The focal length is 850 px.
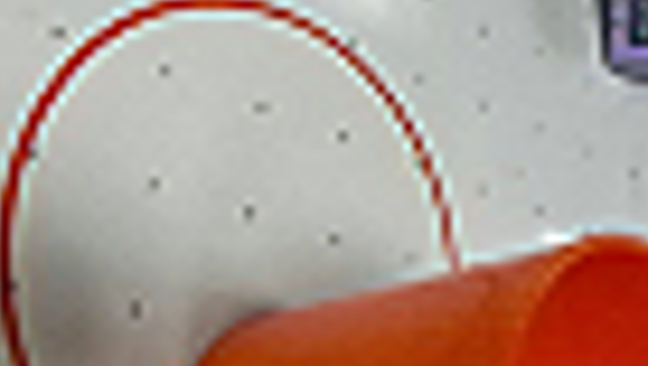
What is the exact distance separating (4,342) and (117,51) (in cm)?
5.9

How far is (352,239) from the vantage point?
0.196 metres

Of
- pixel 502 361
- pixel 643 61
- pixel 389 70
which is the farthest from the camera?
pixel 643 61

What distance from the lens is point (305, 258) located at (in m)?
0.186

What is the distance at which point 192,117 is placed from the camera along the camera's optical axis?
17.4cm

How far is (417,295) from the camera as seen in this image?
0.422 feet

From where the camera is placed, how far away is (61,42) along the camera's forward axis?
157 millimetres

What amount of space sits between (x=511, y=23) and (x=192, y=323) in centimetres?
13.8

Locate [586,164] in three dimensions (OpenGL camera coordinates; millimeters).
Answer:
(78, 6, -263)

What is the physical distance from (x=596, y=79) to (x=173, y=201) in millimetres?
161

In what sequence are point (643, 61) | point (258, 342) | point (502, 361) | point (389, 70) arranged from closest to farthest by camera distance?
point (502, 361) < point (258, 342) < point (389, 70) < point (643, 61)

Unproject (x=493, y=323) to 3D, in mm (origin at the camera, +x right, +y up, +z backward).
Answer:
(21, -18, -108)

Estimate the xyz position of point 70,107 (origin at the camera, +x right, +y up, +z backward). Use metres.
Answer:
(-0.047, 0.014, -0.156)

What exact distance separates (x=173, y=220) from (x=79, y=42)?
0.128 ft

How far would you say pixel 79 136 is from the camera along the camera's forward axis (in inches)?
6.16

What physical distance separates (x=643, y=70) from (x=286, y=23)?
135 mm

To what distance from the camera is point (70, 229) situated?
15.2 cm

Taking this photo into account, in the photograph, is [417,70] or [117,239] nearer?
[117,239]

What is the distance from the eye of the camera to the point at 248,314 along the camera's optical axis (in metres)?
0.174

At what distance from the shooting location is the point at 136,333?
157 millimetres

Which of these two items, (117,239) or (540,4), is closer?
(117,239)

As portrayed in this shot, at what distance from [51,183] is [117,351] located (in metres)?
0.033

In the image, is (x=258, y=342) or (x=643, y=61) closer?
(x=258, y=342)
